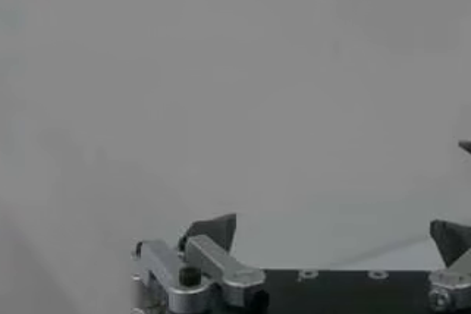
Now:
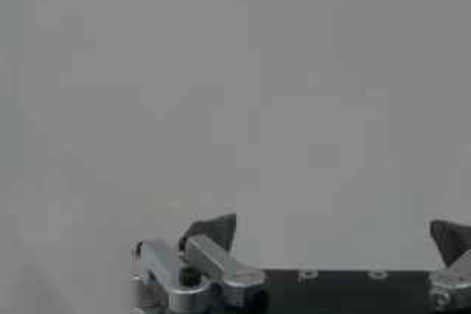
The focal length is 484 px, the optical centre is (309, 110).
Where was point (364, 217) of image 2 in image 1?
[345, 166]
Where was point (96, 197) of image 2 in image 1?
[71, 149]
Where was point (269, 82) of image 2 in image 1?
[246, 28]
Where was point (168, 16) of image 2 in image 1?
out of view
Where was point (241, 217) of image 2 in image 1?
[220, 167]
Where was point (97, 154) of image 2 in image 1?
[70, 105]
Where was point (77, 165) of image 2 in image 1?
[49, 116]
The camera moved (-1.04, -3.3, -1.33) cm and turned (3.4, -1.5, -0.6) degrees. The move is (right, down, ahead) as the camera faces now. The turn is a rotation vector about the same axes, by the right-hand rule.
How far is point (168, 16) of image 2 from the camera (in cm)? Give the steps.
Same point in image 1: out of view, so can't triangulate
Depth ≈ 64.0 cm
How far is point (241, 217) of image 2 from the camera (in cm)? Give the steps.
Same point in image 1: (220, 167)
Lens distortion: small
Corrected for the turn = (220, 167) rotated by (-3.4, 1.5, 0.6) degrees = (232, 195)
Parallax in y = 195 - 217 = -22 px
Pixels from centre = 195 - 110 = 85 px
Depth = (focal length × move down - pixels from centre × move ahead) / parallax = (484 × (-3.3) - 85 × (-1.33)) / (-22) = (-1597.2 - (-113.05)) / (-22) = -1484.15 / (-22) = 67.5 cm
